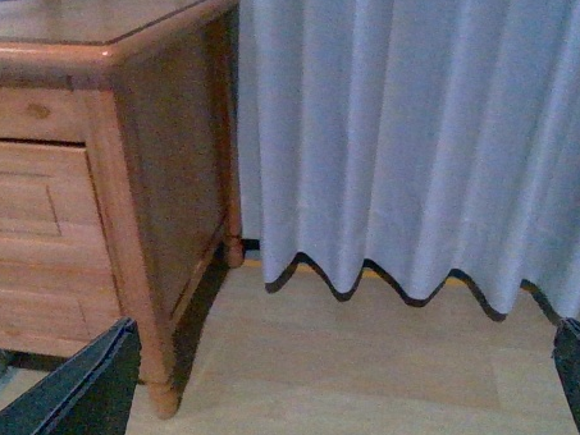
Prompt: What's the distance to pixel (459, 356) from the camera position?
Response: ~0.812 metres

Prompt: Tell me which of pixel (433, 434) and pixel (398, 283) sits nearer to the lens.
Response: pixel (433, 434)

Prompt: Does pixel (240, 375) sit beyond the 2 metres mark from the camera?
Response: nope

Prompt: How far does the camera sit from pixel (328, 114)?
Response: ~0.760 metres

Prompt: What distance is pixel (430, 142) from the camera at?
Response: ~0.771 metres

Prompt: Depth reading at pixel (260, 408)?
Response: ~0.731 metres

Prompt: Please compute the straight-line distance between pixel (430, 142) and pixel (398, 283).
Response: ~0.267 metres

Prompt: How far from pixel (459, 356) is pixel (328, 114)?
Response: ~0.438 metres

